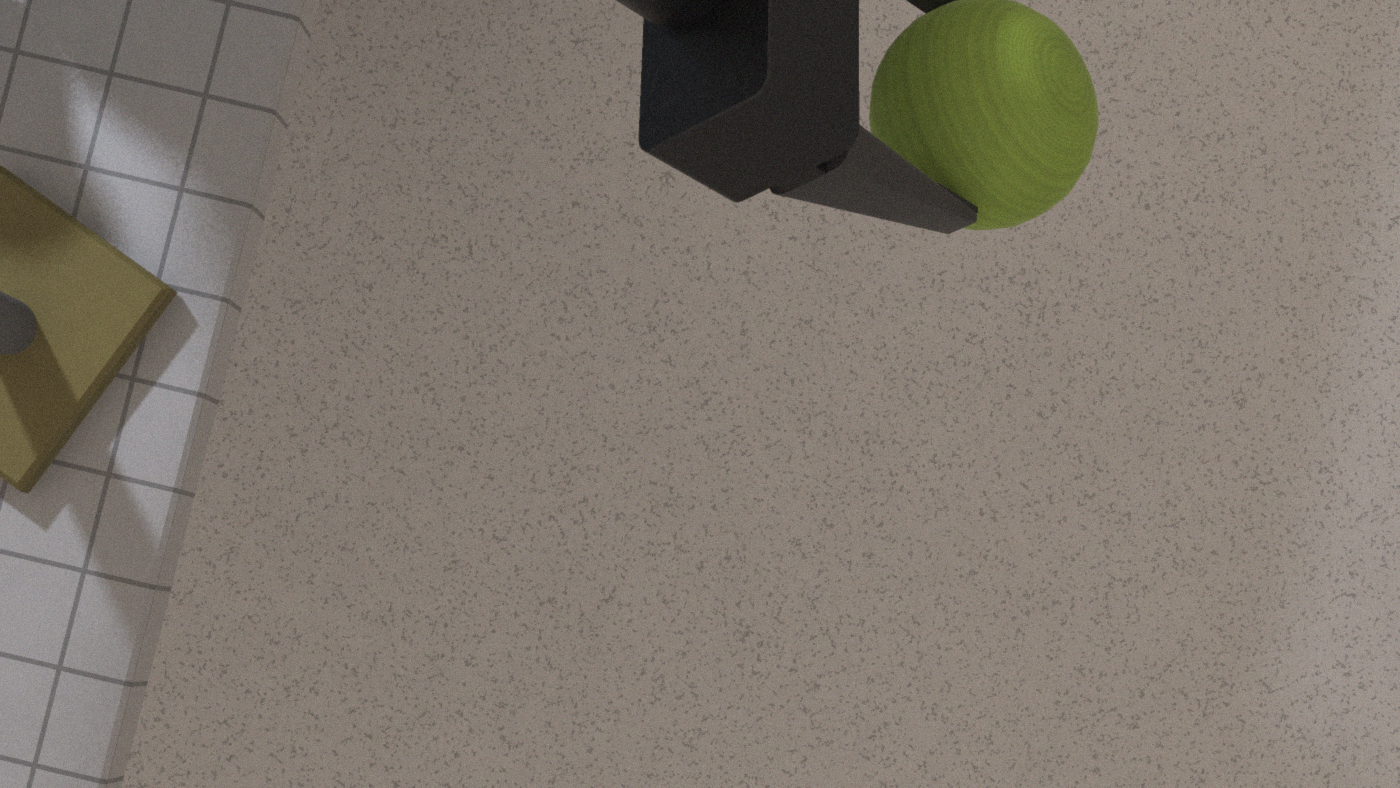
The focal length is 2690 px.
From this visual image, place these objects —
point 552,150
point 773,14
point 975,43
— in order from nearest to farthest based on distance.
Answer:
point 773,14
point 975,43
point 552,150

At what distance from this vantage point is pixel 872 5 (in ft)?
5.410

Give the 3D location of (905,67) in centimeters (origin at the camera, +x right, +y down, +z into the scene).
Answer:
(5.9, -9.4, 77.5)

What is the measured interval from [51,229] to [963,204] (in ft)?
1.003

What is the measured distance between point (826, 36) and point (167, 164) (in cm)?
27.7

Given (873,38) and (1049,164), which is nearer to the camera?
(1049,164)

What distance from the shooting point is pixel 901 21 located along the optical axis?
1648 mm

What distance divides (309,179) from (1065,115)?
93.4cm

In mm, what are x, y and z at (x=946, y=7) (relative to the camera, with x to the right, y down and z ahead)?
(72, -113, 785)

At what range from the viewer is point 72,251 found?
0.876 metres

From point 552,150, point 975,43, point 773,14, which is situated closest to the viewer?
point 773,14

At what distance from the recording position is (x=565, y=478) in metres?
1.622

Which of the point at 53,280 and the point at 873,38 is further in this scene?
the point at 873,38

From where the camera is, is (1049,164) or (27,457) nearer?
(1049,164)

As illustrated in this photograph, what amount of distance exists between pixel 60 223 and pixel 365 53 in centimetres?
78.4

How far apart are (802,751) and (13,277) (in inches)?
32.49

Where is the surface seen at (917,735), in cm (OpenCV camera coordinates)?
(13.0, 20.4, 160.9)

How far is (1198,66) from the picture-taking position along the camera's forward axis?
5.400ft

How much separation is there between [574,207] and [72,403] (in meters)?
0.785

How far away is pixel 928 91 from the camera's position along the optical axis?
2.517 ft

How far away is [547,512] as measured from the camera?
1620 mm

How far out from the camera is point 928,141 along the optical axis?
769 millimetres

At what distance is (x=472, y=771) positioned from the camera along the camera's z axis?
1606 mm
